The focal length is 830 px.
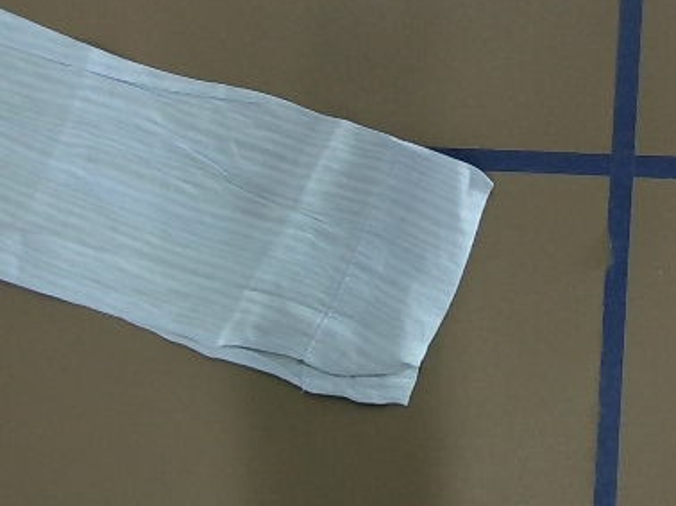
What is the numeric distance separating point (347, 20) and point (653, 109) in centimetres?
14.4

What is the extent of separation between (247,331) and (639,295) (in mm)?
178

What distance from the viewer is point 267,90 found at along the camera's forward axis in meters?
0.39

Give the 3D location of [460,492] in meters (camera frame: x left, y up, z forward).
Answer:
(-0.055, -0.108, 0.375)

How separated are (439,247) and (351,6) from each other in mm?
118

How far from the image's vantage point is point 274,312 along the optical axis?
0.39m

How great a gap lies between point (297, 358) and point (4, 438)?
15.0 centimetres

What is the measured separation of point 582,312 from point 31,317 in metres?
0.26

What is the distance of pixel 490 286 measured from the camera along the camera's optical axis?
0.37 meters

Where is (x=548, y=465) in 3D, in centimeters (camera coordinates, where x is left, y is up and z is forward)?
(-9.4, -9.5, 36.7)

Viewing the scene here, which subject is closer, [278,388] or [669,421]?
[669,421]

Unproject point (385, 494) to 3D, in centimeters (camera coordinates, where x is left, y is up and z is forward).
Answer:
(-2.2, -11.0, 38.1)

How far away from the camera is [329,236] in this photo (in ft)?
1.25

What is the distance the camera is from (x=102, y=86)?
1.306ft

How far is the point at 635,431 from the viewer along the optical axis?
0.36 metres

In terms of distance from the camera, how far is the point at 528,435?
36.9cm

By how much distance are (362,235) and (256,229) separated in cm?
4.9

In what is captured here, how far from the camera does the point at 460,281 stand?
37.3 cm

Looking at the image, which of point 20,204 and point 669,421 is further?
point 20,204

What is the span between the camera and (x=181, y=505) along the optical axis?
0.40 meters

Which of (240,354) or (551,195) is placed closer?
(551,195)
